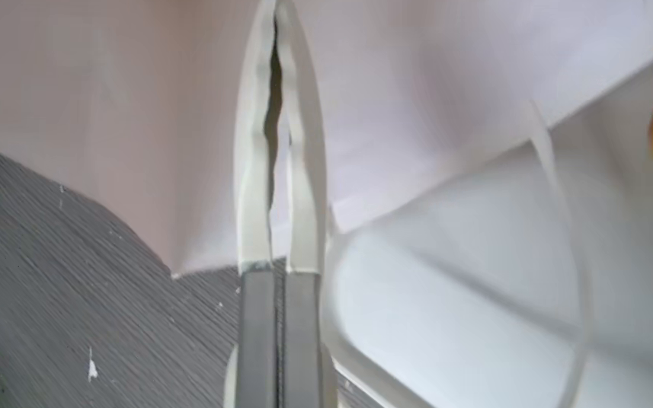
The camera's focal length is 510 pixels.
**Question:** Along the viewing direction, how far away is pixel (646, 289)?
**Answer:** About 181mm from the camera.

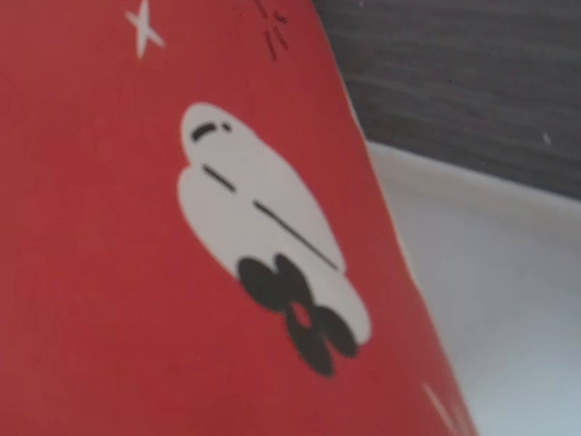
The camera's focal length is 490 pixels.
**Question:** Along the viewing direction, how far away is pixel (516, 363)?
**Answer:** About 157mm from the camera.

